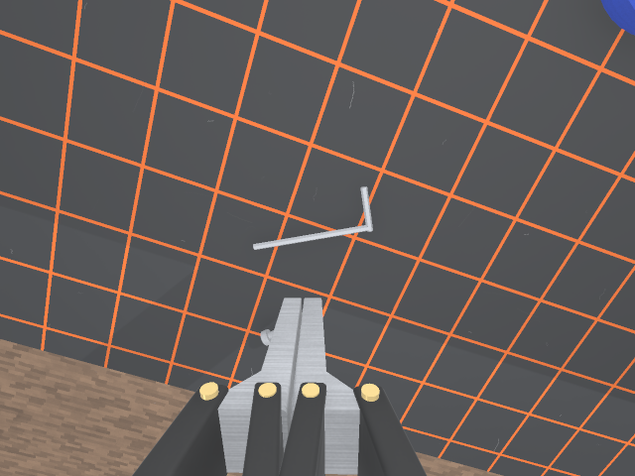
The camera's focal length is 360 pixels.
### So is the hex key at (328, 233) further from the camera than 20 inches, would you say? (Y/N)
N

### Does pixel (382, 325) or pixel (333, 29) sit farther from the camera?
pixel (382, 325)

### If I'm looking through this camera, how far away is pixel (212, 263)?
~10.2 inches

